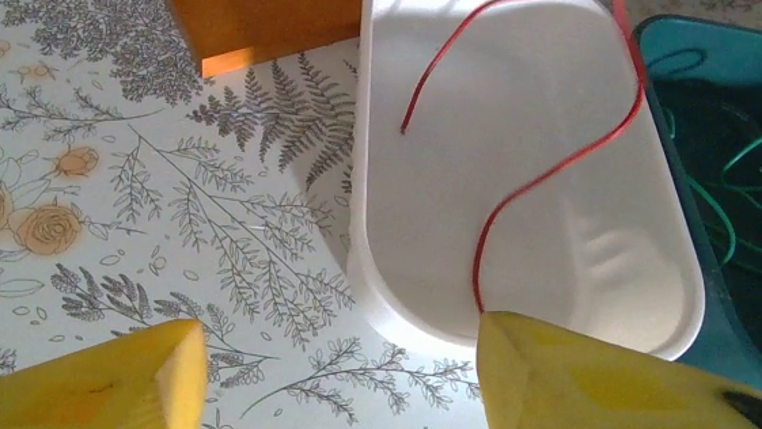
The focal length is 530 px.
In the image, the sideways direction toward the white tray at x=591, y=255 for the gripper is right.
To be horizontally centred in the photo, the teal bin at x=702, y=63 would need to move left.
In this shot, the vertical image direction of the teal bin at x=702, y=63 with respect to the white tray at x=591, y=255 is up.
